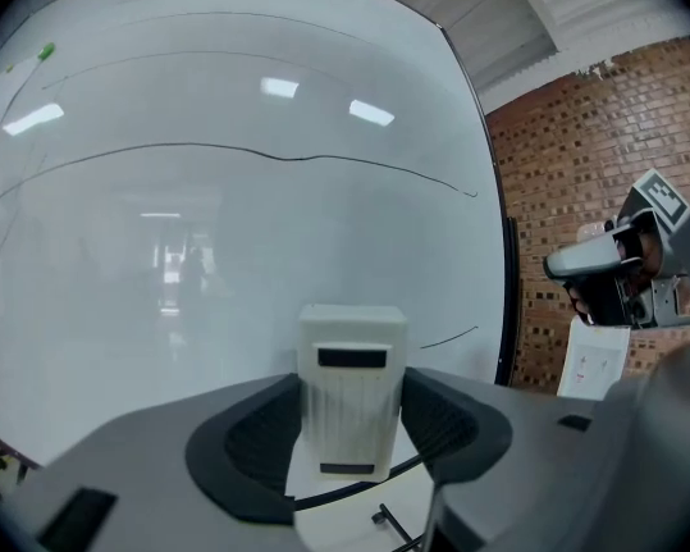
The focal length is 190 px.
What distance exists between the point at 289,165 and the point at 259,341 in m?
0.12

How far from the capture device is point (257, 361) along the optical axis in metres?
0.12

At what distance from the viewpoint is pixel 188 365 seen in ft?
0.32

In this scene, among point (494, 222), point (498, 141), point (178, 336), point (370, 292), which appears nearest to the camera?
point (178, 336)

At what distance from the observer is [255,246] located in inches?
4.62

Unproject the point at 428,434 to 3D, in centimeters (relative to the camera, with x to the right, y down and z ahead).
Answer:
(3.5, 6.8, 6.5)

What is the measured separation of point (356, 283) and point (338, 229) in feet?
0.14

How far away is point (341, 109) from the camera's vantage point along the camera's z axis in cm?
14.1

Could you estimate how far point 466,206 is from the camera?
208 millimetres

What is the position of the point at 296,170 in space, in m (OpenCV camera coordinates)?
(-0.035, -0.076, 0.127)

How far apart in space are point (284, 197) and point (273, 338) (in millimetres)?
96

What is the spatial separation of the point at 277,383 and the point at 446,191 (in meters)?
0.23

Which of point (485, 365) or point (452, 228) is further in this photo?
point (485, 365)

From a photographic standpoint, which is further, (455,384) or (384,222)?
(384,222)

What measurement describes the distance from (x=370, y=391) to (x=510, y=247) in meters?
0.32

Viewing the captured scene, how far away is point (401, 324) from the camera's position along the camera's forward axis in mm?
84

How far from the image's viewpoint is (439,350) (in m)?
0.18

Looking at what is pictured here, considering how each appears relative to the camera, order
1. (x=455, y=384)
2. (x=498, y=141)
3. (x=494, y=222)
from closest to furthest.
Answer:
(x=455, y=384), (x=494, y=222), (x=498, y=141)

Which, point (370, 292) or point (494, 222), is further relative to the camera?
point (494, 222)

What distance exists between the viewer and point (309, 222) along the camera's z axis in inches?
5.18

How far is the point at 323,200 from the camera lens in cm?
13.6

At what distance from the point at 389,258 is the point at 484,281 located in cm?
16.0

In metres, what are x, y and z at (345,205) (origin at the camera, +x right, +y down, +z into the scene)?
(0.000, -0.054, 0.143)
